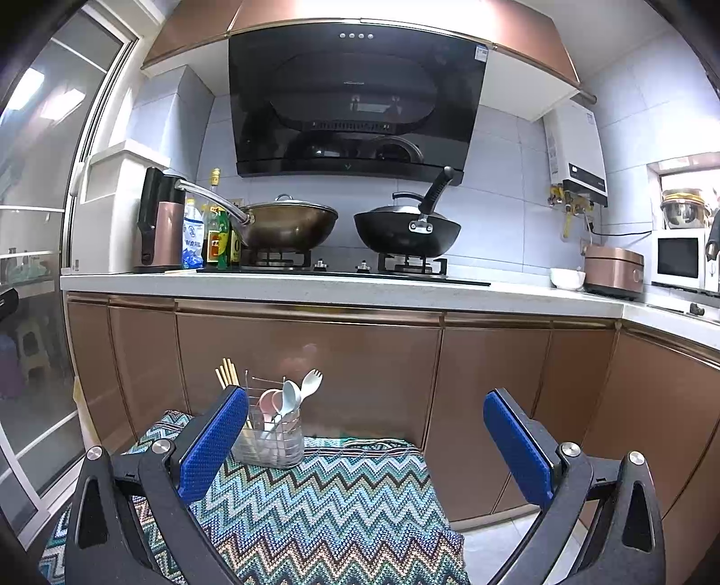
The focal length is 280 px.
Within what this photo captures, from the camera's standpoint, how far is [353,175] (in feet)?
3.294

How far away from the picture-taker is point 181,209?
0.579 meters

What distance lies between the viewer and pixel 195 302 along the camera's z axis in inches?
19.50

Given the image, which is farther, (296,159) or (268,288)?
(296,159)

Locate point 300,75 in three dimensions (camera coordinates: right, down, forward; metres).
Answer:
(-0.201, -0.708, 0.613)

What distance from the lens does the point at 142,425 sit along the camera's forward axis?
0.544 m

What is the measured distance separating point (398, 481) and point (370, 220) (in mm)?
615

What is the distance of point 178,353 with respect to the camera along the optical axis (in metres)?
0.514

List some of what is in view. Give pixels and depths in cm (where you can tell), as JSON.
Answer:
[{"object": "zigzag cloth", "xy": [315, 504], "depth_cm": 35.6}, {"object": "wire utensil holder", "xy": [270, 439]}, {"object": "brown cabinets", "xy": [353, 375], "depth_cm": 53.8}]

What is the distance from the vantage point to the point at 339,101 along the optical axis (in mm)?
666

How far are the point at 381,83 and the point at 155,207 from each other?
718 mm

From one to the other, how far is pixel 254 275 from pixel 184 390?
334 millimetres

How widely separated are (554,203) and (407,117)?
853 millimetres

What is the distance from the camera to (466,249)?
107.5 centimetres

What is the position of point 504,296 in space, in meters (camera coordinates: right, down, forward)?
(0.281, -0.021, 0.516)

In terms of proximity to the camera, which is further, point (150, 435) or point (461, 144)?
point (461, 144)

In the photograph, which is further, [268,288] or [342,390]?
[342,390]

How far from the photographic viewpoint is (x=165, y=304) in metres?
0.494
